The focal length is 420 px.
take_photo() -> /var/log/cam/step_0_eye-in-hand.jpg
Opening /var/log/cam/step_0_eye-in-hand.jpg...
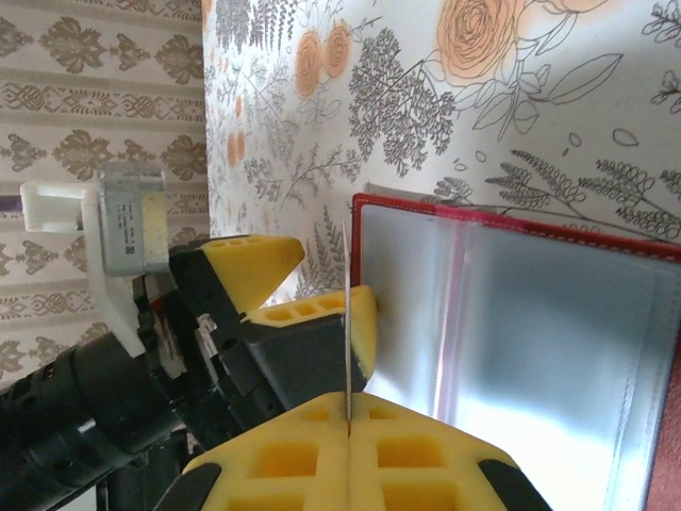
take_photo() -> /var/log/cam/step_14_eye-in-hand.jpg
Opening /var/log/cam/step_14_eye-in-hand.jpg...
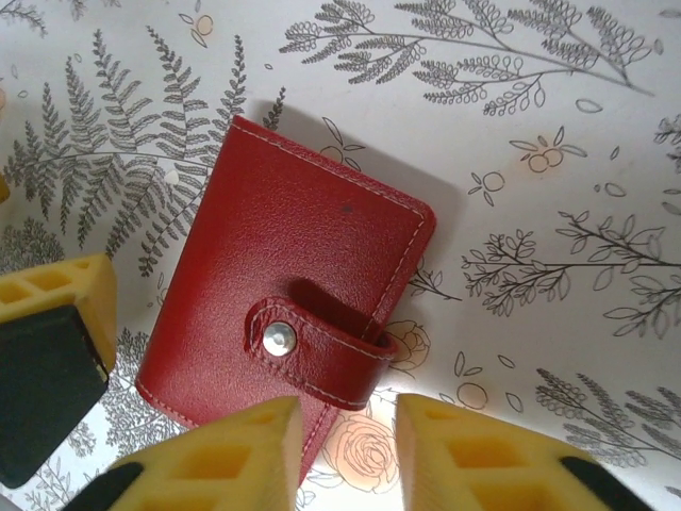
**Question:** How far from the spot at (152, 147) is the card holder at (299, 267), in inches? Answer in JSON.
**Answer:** {"answer_in": 3.5}

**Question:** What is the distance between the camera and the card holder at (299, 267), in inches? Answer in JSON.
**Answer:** {"answer_in": 4.9}

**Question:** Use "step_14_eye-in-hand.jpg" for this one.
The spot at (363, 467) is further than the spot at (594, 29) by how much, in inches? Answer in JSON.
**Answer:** {"answer_in": 1.2}

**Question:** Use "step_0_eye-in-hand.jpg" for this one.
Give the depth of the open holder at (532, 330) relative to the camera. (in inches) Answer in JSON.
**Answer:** {"answer_in": 5.1}

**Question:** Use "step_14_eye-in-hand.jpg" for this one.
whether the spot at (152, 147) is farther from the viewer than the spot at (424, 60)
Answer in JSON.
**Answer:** {"answer": true}

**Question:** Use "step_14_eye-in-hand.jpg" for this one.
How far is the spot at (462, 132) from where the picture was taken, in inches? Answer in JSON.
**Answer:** {"answer_in": 4.8}

